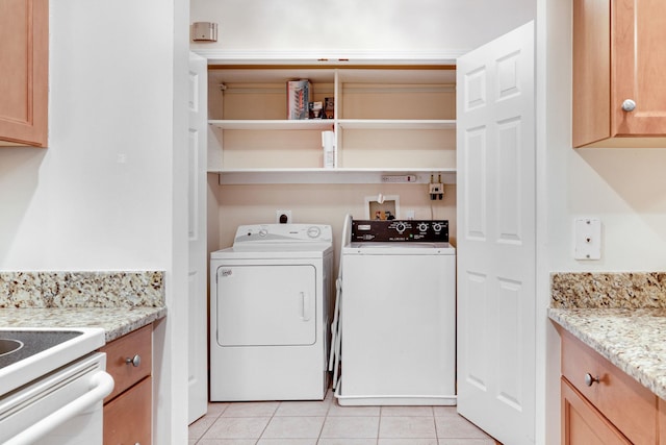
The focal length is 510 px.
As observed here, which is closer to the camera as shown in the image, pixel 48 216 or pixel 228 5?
pixel 48 216

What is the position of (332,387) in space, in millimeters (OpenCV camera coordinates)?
(-3, 1045, 3258)

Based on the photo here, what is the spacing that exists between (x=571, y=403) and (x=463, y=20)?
2537 mm

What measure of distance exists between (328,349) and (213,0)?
7.76 ft

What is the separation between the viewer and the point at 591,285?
1.58m

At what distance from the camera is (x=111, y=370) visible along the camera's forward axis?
50.5 inches

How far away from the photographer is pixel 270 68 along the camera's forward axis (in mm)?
3312

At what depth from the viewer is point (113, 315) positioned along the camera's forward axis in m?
1.42

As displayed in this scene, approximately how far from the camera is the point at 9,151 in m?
1.59

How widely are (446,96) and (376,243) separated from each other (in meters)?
1.16

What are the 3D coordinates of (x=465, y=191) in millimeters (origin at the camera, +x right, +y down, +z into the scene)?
(715, -168, 2762)

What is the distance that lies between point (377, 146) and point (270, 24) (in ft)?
3.51

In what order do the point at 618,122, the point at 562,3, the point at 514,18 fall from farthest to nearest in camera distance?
the point at 514,18
the point at 562,3
the point at 618,122

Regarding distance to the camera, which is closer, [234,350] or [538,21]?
[538,21]

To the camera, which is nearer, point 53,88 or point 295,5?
point 53,88

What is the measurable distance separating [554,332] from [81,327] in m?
1.33

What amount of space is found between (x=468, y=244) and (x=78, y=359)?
2062 millimetres

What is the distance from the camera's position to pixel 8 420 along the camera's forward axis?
86cm

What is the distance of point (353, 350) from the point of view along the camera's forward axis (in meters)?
2.96

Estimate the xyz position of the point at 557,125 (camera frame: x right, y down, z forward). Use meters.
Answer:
(0.69, -0.30, 1.59)

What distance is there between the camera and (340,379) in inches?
120

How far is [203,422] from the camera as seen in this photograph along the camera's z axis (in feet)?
9.21

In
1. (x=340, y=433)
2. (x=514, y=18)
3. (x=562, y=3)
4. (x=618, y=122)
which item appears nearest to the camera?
(x=618, y=122)
